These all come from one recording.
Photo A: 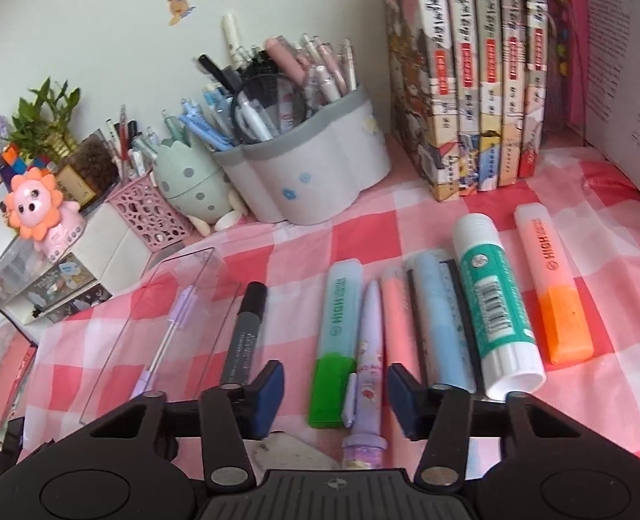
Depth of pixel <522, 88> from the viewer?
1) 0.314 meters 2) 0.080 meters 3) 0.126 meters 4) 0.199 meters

4)

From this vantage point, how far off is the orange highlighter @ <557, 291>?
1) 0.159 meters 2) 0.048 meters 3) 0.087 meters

1)

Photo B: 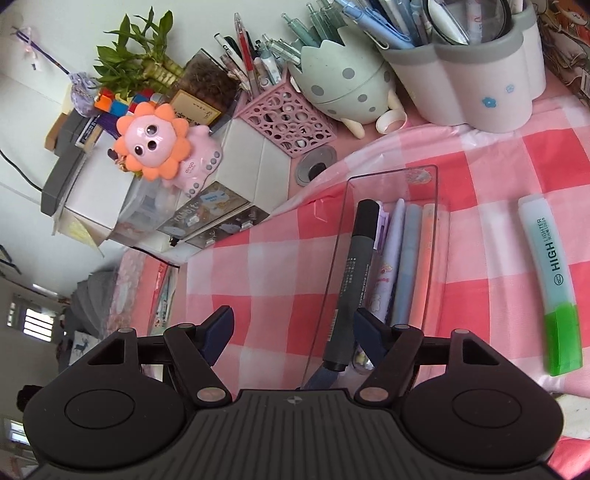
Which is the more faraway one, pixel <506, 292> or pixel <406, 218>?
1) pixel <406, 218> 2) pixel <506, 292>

1)

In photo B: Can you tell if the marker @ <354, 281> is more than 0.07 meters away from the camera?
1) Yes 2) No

1)

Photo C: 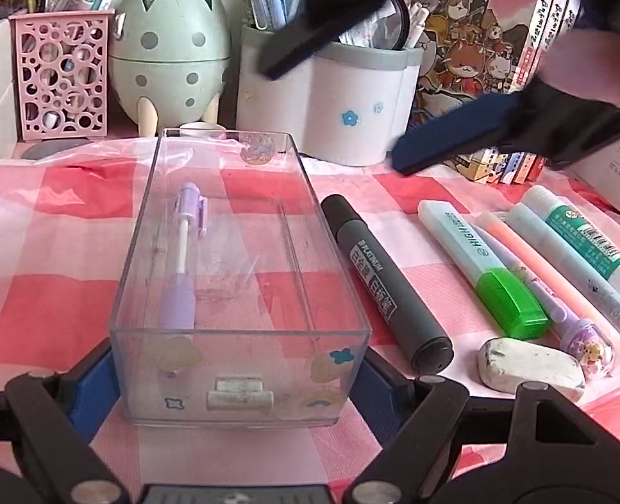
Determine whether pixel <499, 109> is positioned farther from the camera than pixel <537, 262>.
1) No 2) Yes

1)

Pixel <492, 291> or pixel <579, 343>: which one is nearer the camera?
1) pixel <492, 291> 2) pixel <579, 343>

2)

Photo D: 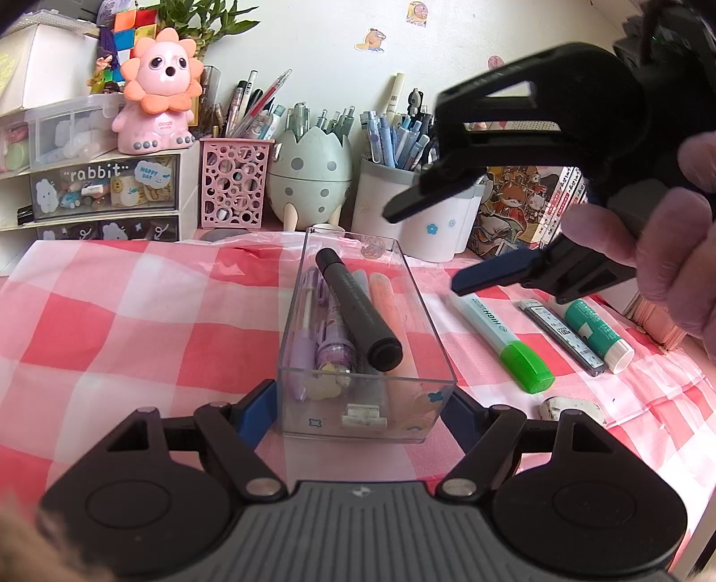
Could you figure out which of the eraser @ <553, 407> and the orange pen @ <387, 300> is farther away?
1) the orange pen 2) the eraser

1)

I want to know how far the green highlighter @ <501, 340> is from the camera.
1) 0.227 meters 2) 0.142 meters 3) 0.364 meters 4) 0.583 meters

1)

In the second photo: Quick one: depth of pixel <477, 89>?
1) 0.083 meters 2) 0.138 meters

2)

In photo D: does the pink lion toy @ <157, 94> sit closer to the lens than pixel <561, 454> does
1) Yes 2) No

2)

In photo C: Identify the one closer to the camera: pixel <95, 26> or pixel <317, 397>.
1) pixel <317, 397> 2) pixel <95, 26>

1)

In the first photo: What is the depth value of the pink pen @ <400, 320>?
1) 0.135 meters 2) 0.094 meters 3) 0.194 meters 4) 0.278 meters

3)

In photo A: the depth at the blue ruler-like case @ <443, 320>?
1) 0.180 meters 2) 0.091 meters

1)

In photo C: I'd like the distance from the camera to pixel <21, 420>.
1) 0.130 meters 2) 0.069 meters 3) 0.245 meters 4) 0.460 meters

2)

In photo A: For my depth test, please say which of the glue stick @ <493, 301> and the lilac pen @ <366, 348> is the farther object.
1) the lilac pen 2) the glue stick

1)

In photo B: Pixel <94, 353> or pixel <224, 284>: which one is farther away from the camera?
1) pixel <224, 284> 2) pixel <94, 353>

1)

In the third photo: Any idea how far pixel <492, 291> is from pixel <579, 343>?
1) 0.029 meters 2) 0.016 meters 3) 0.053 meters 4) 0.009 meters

3)

